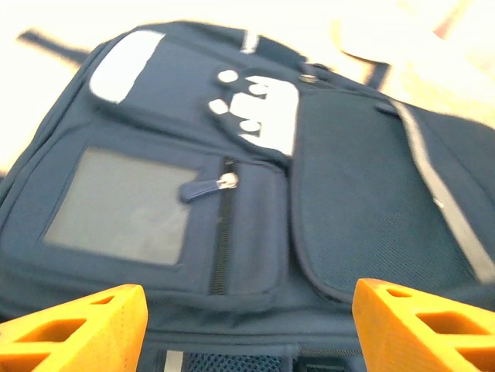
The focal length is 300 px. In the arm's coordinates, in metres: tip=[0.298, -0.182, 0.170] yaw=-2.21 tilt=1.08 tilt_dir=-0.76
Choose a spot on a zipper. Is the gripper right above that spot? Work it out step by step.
Zipper: pixel (224, 222)
Spot straight below the gripper: (215, 340)
Gap right in the image ≈ 0.001 m
Gap up in the image ≈ 0.068 m
Image right, in the arm's axes = (cos(yaw), sin(yaw)) = (cos(-2.21), sin(-2.21)) = (-0.597, -0.803)
Image up, in the arm's axes = (-sin(yaw), cos(yaw)) = (0.803, -0.597)
Move = gap right × image right + gap up × image up = 0.001 × (-0.597, -0.803) + 0.068 × (0.803, -0.597) = (0.054, -0.041) m
New position = tip + move = (0.298, -0.182) + (0.054, -0.041) = (0.352, -0.223) m
Length of the move = √(0.054² + (-0.041)²) = 0.068 m
Lined up (within 0.02 m)? 0.068 ≥ 0.02, so no
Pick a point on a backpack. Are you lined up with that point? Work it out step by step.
Backpack: pixel (205, 168)
Spot straight below the gripper: (215, 340)
Gap right in the image ≈ -0.015 m
Gap up in the image ≈ 0.114 m
Image right, in the arm's axes = (cos(yaw), sin(yaw)) = (cos(-2.21), sin(-2.21)) = (-0.597, -0.803)
Image up, in the arm's axes = (-sin(yaw), cos(yaw)) = (0.803, -0.597)
Move = gap right × image right + gap up × image up = -0.015 × (-0.597, -0.803) + 0.114 × (0.803, -0.597) = (0.100, -0.056) m
New position = tip + move = (0.298, -0.182) + (0.100, -0.056) = (0.398, -0.238) m
Length of the move = √(0.100² + (-0.056)²) = 0.115 m
Lined up (within 0.02 m)? 0.115 ≥ 0.02, so no
